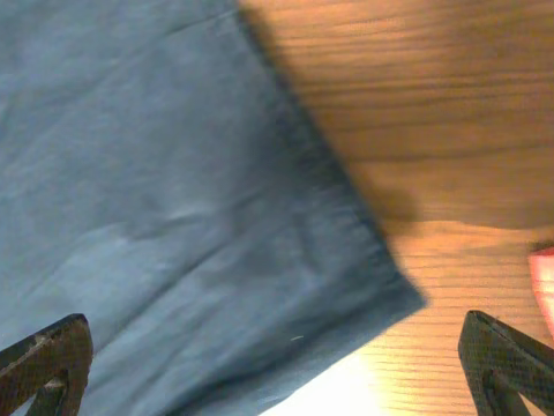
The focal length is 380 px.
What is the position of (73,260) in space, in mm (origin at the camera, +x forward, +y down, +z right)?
(208, 29, -114)

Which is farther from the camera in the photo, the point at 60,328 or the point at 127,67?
the point at 127,67

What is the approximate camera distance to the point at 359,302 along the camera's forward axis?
18.9cm

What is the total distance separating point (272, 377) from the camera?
193 mm

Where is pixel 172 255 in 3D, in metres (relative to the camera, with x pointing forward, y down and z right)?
(0.201, 0.026, -0.056)

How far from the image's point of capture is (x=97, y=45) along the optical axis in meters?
0.209

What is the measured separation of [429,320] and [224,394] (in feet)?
0.367

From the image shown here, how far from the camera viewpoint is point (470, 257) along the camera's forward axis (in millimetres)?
183

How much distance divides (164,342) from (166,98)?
0.434ft

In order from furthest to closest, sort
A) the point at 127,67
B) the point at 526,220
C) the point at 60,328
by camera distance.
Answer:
the point at 127,67 > the point at 526,220 > the point at 60,328

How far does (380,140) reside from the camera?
0.190 metres

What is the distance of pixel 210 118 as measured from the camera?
201mm

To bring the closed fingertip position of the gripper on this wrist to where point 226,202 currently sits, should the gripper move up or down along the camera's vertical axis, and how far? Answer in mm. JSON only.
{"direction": "up", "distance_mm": 37}

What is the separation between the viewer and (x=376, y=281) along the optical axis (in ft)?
0.618

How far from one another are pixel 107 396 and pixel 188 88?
0.174m

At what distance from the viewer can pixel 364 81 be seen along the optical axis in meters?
0.191

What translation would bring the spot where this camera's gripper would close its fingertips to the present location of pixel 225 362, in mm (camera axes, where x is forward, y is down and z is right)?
(101, 46, -26)

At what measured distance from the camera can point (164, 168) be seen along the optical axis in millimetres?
203

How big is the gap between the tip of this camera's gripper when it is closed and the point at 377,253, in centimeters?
10.8

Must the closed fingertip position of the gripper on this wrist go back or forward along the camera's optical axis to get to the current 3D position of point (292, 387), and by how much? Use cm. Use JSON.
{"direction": "forward", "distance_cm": 9.7}

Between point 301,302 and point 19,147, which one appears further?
point 19,147

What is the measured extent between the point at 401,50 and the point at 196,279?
0.158 m

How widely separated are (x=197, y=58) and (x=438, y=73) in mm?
125

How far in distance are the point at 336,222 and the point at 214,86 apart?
3.84 inches

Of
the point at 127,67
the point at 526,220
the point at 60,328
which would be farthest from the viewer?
the point at 127,67

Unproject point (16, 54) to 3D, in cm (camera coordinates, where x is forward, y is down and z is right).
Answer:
(21.6, -9.0, -15.3)

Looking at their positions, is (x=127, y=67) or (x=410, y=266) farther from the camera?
(x=127, y=67)
